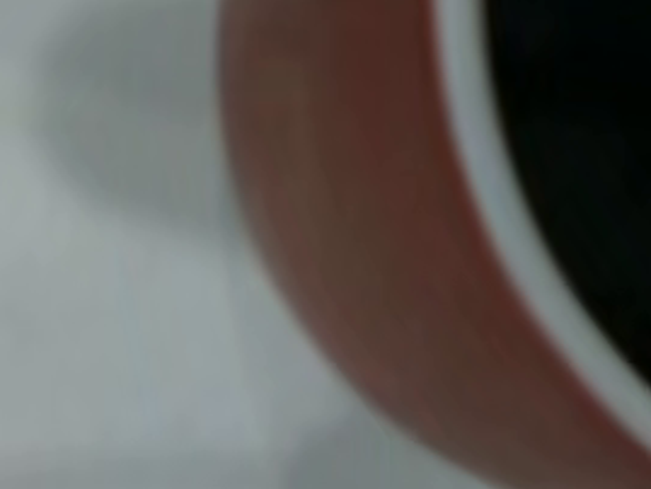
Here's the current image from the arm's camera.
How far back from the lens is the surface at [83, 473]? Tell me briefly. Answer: The camera is 19.1 centimetres from the surface at [83, 473].
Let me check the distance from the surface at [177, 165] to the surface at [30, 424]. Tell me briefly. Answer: Roughly 3.9 centimetres.
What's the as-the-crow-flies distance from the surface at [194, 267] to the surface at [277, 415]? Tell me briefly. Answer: About 2.3 centimetres apart.
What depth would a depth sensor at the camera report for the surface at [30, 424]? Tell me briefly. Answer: The surface at [30, 424] sits about 18.9 centimetres away.
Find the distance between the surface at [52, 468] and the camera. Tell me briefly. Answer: Maybe 19.0 centimetres.
